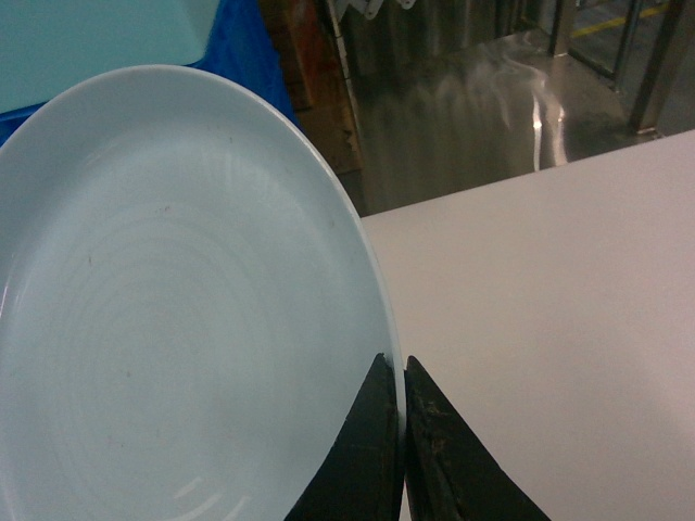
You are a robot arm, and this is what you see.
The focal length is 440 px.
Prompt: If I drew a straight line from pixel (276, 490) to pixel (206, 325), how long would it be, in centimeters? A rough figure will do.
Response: roughly 5 cm

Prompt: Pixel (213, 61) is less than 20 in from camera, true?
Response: yes

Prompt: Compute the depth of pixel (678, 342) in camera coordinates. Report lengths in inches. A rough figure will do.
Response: roughly 14 in

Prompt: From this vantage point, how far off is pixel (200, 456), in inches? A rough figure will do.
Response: roughly 5 in

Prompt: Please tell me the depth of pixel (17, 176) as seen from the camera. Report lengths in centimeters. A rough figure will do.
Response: roughly 14 cm

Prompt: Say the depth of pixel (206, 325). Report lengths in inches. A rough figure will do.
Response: roughly 5 in

